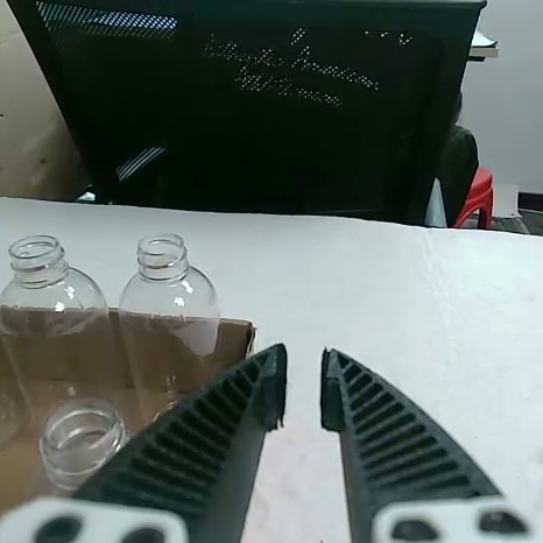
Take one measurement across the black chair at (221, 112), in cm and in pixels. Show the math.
Actual size ≈ 46.7 cm
Endpoints: (61, 112), (451, 112)
Size in pixels = 451 - 61 = 390 px
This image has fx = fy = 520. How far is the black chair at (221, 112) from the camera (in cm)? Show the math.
Distance from the camera = focal length * actual size / size in pixels = 520 * 46.7 / 390 = 62.3 cm
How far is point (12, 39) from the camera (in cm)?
125.7
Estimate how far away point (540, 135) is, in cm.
234.0
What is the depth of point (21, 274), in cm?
20.0
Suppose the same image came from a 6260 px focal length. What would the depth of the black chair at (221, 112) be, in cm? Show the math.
Distance from the camera = focal length * actual size / size in pixels = 6260 * 46.7 / 390 = 749.6 cm
